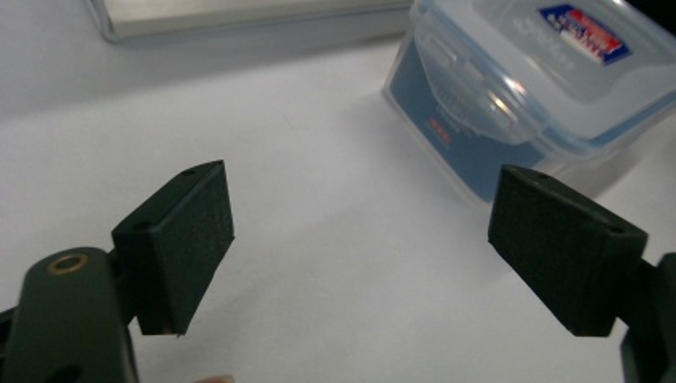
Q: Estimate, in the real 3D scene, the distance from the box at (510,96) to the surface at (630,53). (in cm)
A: about 11 centimeters
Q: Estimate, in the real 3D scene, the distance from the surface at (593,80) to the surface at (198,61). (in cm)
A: about 22 centimeters
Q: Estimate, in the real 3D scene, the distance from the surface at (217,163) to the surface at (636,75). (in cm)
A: about 22 centimeters
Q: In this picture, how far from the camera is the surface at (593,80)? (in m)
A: about 0.17 meters
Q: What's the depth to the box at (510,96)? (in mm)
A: about 155 millimeters
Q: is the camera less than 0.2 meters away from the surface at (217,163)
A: yes
